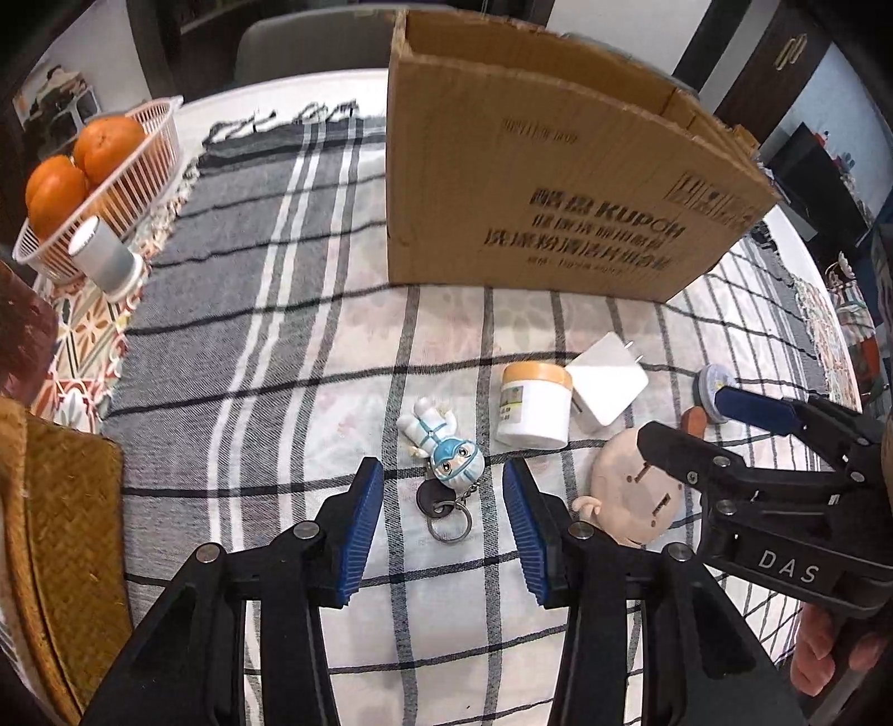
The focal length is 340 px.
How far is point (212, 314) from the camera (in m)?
0.198
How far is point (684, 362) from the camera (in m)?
0.233
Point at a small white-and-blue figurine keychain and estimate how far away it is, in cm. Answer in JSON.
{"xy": [454, 457], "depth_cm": 16.5}
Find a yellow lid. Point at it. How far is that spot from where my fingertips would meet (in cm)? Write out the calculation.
Where the fingertips would meet: pixel (442, 469), depth: about 13.1 cm
Yellow lid: pixel (528, 369), depth: about 17.3 cm
Ahead = object depth - fingertip depth = 17.3 - 13.1 = 4.2 cm
Right of the fingertips: about 4.5 cm
Down from the fingertips: about -4.0 cm
Total distance = sqrt(ahead^2 + right^2 + down^2) = sqrt(4.2^2 + 4.5^2 + (-4.0)^2) = 7.3 cm
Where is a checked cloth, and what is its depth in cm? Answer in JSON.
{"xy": [274, 364], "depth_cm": 19.3}
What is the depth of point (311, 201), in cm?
23.8
